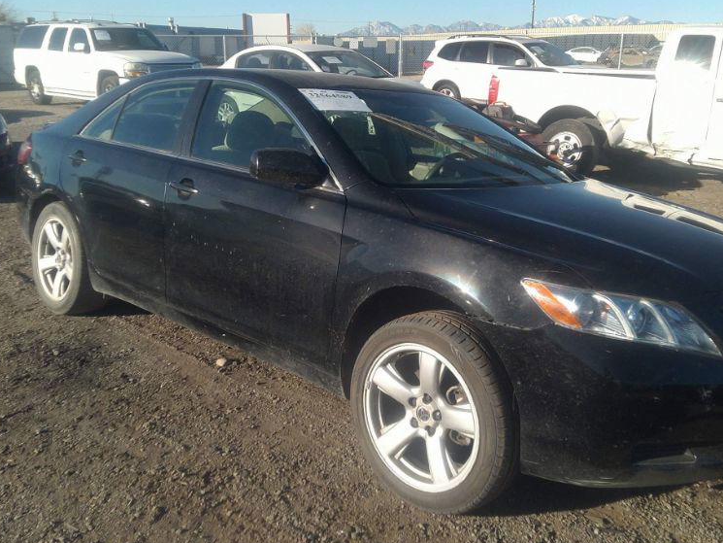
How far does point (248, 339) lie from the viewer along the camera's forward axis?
3.51 metres

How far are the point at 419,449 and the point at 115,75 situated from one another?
1558cm

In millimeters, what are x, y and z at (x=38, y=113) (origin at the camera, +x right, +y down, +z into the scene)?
(-7570, -3713, 17111)

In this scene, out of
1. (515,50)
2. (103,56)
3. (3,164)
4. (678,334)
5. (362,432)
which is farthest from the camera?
(103,56)

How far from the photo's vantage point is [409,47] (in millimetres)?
30985

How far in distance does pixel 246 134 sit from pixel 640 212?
1940 millimetres

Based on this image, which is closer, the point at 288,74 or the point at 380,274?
the point at 380,274

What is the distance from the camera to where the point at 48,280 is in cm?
477

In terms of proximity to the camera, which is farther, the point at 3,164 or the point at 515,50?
the point at 515,50

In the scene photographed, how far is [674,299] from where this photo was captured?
2.52 meters

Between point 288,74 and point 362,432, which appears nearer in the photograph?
point 362,432

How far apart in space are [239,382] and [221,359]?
11.5 inches

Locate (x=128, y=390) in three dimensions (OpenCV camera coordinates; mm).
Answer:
(-1181, 598, 3758)

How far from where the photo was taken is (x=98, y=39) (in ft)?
56.0

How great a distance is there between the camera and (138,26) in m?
18.5

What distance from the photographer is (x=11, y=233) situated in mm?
6743

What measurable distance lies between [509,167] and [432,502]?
5.87 ft

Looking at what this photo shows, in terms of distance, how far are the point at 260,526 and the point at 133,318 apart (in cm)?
236

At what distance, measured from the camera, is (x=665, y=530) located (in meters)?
2.72

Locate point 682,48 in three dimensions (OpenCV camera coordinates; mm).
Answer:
(3962, -2753, 8810)

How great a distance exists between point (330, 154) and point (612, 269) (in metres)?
1.35

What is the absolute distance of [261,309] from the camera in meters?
3.39

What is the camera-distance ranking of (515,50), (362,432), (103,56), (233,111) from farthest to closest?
(103,56) → (515,50) → (233,111) → (362,432)
